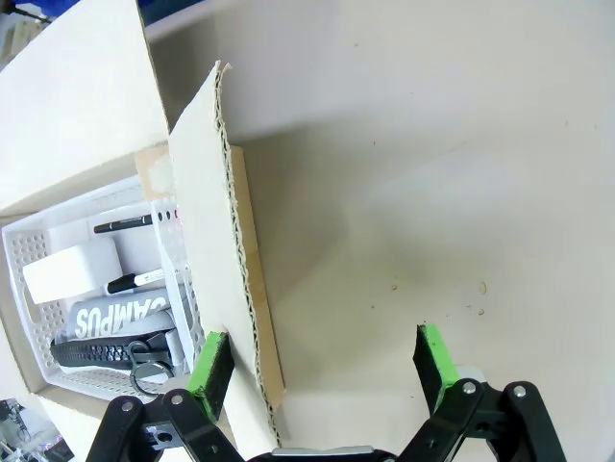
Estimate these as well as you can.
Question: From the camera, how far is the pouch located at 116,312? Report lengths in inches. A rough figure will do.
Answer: 12 in

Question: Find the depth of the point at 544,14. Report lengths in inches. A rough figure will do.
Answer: 8 in

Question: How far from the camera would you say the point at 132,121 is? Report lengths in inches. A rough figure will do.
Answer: 8 in

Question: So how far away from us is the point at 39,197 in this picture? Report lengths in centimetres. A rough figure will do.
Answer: 28 cm

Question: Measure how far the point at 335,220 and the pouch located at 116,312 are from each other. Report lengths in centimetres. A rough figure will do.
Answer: 23 cm

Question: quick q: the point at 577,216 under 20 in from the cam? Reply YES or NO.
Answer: YES

